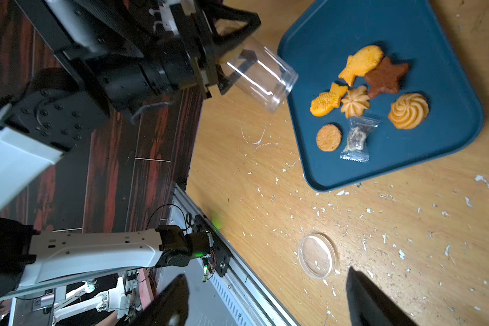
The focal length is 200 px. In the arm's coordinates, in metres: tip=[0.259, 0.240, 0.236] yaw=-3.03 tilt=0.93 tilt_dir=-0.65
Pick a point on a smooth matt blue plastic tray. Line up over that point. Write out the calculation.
Smooth matt blue plastic tray: pixel (330, 31)
Spot straight below the gripper: (389, 231)
Offset right in the image ≈ -0.066 m
Offset up in the image ≈ 0.301 m
Image right, in the arm's axes = (cos(yaw), sin(yaw)) = (cos(-3.03), sin(-3.03)) = (-0.994, -0.111)
Image up, in the arm's axes = (-sin(yaw), cos(yaw)) = (0.111, -0.994)
Move = offset right × image right + offset up × image up = -0.066 × (-0.994, -0.111) + 0.301 × (0.111, -0.994) = (0.099, -0.292) m
New position = tip + move = (0.259, 0.240) + (0.099, -0.292) = (0.358, -0.052) m
Length of the move = √(0.099² + (-0.292)²) = 0.308 m
Lined up already (within 0.02 m)? 0.308 ≥ 0.02, so no
